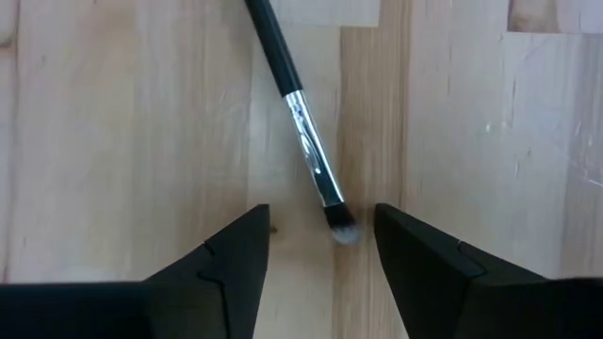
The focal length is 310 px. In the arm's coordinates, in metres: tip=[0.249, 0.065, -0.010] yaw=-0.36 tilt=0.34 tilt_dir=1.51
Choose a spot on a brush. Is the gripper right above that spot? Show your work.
Brush: pixel (340, 217)
Going straight down, the gripper lands at: (328, 220)
Gap right in the picture ≈ 0.004 m
Gap up in the picture ≈ 0.003 m
Picture right, in the arm's axes = (cos(yaw), sin(yaw)) = (cos(-0.36), sin(-0.36)) = (0.936, -0.352)
Picture up, in the arm's axes = (-sin(yaw), cos(yaw)) = (0.352, 0.936)
Move = gap right × picture right + gap up × picture up = 0.004 × (0.936, -0.352) + 0.003 × (0.352, 0.936) = (0.005, 0.001) m
Target = tip + move = (0.249, 0.065) + (0.005, 0.001) = (0.254, 0.066) m
Distance to move = √(0.005² + 0.001²) = 0.005 m
Lined up (within 0.02 m)? 0.005 < 0.02, so yes
